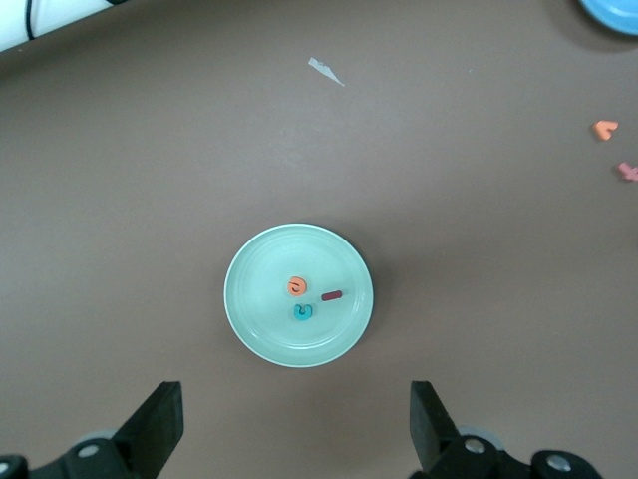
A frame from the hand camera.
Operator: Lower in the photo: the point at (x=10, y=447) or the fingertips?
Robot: the point at (x=10, y=447)
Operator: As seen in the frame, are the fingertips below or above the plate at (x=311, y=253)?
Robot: below
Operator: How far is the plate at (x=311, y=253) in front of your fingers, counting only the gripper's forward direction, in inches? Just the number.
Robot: 14.2
